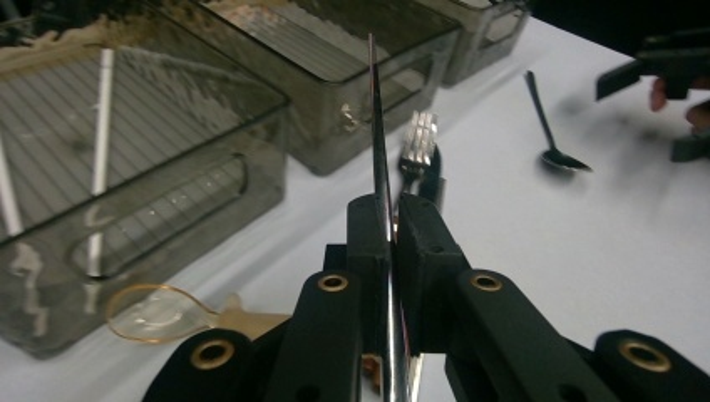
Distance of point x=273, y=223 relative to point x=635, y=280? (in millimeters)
247 mm

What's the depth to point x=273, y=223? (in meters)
0.232 m

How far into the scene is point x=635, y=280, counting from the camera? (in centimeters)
24.6 cm

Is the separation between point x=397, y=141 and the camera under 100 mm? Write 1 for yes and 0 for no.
0

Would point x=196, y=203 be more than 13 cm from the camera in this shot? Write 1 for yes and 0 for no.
1

